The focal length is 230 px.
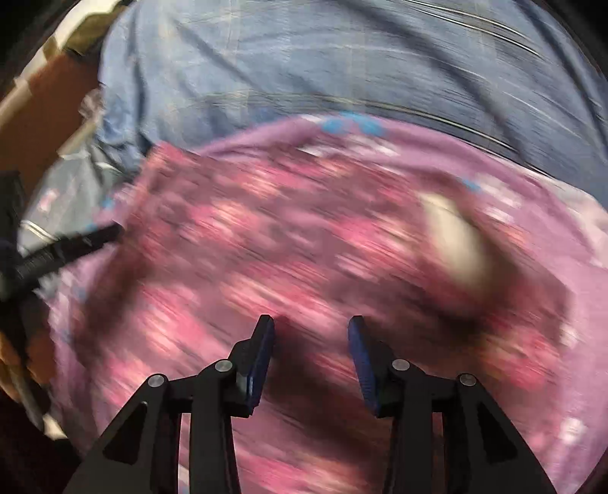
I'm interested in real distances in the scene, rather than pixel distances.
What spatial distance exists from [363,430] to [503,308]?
0.391 ft

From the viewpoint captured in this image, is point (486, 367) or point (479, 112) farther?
point (479, 112)

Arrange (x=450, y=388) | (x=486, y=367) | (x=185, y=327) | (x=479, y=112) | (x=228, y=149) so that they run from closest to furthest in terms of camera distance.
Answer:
1. (x=450, y=388)
2. (x=486, y=367)
3. (x=185, y=327)
4. (x=479, y=112)
5. (x=228, y=149)

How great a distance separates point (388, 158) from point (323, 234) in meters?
0.14

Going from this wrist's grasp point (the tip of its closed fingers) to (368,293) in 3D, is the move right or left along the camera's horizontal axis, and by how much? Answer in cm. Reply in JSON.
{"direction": "right", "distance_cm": 3.7}

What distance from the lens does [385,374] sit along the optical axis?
0.244 ft

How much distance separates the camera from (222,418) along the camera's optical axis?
0.05 meters

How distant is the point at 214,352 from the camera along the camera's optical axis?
12.8 centimetres

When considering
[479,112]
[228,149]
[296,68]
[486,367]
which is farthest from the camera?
[228,149]

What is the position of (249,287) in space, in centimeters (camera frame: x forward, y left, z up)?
(15.1, 3.8, -1.9)

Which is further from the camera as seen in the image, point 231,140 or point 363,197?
point 231,140

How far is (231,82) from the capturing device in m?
0.24

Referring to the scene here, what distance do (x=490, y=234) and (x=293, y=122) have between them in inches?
9.62

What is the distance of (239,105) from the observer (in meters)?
0.26

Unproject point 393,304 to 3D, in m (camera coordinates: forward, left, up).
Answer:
(0.135, -0.053, -0.028)

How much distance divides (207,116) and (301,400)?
0.37 m

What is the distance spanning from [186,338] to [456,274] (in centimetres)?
18.6

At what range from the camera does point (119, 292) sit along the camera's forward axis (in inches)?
6.61

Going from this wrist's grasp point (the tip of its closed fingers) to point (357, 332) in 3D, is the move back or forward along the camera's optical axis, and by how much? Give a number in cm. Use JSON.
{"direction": "back", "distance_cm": 2.4}

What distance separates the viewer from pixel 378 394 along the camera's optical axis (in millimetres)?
67

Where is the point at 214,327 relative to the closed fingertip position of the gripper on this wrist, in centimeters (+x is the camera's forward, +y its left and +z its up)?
(0.6, 5.9, -0.7)

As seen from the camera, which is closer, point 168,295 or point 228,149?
point 168,295

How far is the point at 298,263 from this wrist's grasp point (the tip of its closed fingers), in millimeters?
46

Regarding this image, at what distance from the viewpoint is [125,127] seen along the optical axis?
31.1 cm

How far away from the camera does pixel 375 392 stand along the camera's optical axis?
0.07 m

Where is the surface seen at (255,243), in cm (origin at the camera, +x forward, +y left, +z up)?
(17.4, 4.0, 1.1)

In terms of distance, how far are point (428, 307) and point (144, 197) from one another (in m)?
0.32
